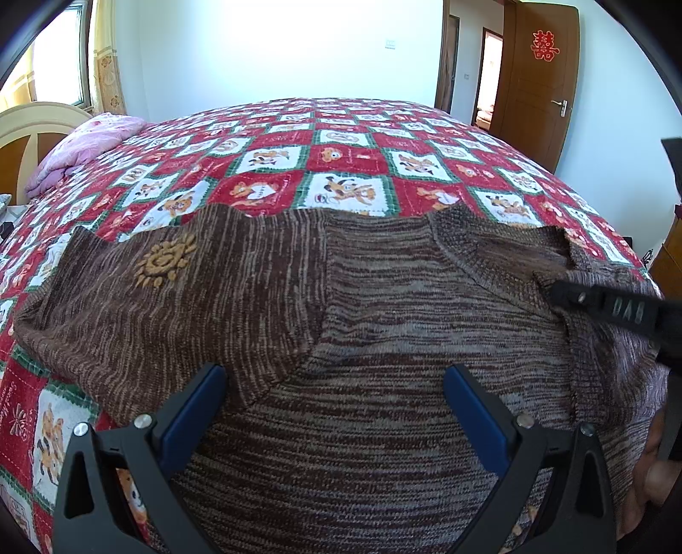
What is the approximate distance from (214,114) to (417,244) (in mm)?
975

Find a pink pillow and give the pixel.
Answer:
[81,149]

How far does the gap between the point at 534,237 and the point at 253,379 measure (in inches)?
10.10

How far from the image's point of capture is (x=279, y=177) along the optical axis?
0.251 metres

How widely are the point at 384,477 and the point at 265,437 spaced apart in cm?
4.7

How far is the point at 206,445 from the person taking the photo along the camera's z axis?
0.264ft

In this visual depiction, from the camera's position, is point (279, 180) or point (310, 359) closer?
point (310, 359)

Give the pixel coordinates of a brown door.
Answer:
[541, 77]

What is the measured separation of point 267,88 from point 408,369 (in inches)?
81.48

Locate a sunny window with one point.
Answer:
[56, 56]

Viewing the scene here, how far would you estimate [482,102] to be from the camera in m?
2.662

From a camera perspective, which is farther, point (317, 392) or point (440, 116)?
point (440, 116)

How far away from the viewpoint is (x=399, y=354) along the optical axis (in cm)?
11.1

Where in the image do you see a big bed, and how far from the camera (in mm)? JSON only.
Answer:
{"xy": [354, 141], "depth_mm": 342}

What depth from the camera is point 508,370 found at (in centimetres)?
10.4

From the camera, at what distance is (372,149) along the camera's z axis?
0.318 meters

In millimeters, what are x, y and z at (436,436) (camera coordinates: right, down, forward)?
(40, 57, 86)

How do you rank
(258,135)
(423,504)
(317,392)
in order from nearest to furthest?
(423,504), (317,392), (258,135)

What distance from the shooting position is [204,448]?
7.9 cm

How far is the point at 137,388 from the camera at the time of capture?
9.2 cm

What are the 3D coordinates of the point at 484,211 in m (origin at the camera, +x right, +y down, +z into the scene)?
(0.152, -0.082, 0.226)
